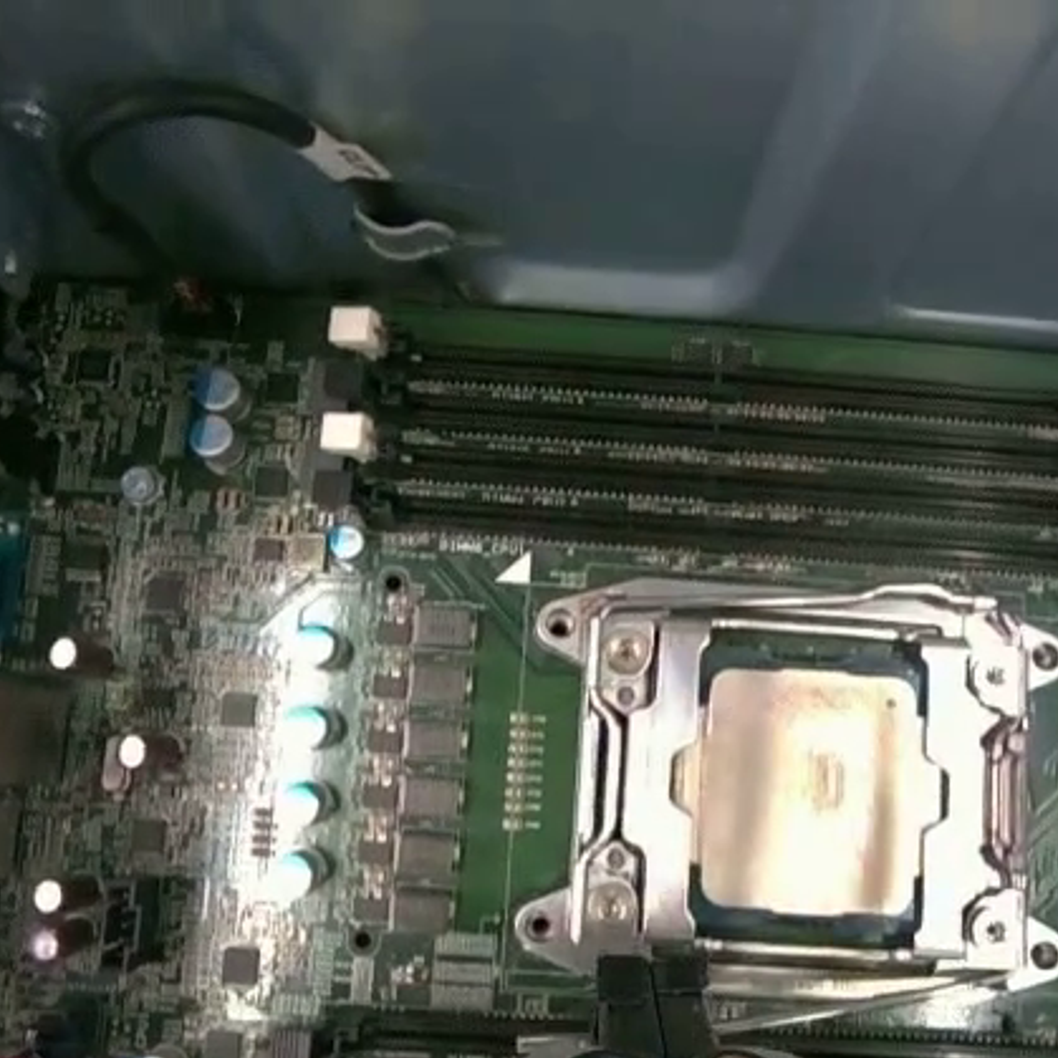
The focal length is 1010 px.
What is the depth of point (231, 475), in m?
0.192
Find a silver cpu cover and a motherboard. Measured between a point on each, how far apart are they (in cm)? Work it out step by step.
Silver cpu cover: at (801, 801), depth: about 18.0 cm
Motherboard: at (935, 683), depth: about 18.5 cm
Gap across the image: about 3.3 cm
Depth gap = 18.5 - 18.0 = 0.5 cm
Total distance = sqrt(gap across the image^2 + depth gap^2) = sqrt(3.3^2 + 0.5^2) = 3.3 cm
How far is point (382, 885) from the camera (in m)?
0.183
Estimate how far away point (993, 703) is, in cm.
18.6
